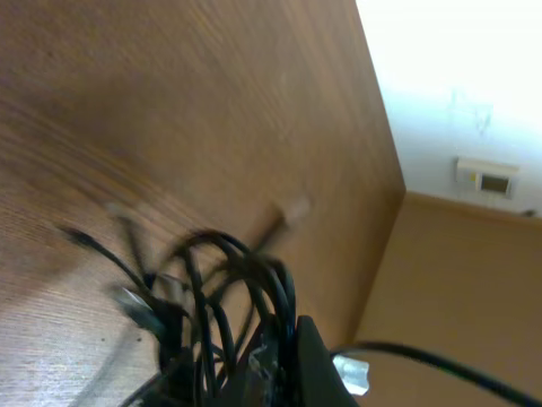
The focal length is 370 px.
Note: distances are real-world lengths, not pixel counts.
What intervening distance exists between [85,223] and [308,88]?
318 millimetres

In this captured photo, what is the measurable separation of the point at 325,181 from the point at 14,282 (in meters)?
0.428

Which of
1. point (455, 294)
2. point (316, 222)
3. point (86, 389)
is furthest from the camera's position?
point (455, 294)

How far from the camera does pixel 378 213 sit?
33.58 inches

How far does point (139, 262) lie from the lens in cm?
31.5

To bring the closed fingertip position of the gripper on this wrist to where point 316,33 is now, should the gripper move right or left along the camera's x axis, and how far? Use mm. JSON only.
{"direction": "right", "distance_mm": 53}

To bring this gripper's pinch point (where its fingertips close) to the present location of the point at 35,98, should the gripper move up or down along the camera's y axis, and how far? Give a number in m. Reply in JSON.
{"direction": "up", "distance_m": 0.096}

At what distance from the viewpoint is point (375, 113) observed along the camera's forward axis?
0.691 m

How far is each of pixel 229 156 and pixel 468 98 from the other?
1.509ft

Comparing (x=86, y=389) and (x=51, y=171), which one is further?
(x=86, y=389)

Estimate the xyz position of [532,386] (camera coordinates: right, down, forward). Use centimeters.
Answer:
(55.9, 39.0, 73.9)

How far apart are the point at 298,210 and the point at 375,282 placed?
21.62 inches

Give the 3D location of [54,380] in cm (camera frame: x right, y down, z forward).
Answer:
(-15.8, 13.0, 27.8)

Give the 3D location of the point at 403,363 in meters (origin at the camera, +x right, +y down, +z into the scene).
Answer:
(0.323, 0.389, 0.868)

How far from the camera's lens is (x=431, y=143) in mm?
768

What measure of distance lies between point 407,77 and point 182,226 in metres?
0.482

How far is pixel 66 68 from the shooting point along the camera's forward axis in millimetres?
235

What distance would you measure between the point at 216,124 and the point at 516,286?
2.760ft

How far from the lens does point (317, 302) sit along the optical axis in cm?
66.6

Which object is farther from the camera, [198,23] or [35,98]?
[198,23]

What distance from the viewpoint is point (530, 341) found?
773mm

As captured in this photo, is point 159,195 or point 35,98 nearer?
point 35,98

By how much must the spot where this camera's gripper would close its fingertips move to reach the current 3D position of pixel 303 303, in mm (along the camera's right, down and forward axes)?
(49, 133, 514)

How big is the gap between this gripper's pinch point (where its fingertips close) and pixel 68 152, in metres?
0.217

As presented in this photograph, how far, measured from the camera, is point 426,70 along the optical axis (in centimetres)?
58.6

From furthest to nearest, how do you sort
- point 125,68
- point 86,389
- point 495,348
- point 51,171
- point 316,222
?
point 495,348
point 316,222
point 86,389
point 125,68
point 51,171

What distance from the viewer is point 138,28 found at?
0.266 m
